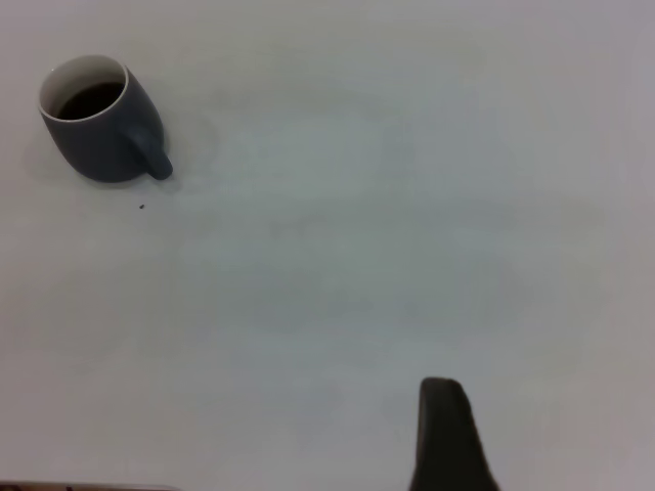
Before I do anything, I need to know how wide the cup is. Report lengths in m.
roughly 0.094 metres
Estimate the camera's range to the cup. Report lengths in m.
It's 0.538 metres away.
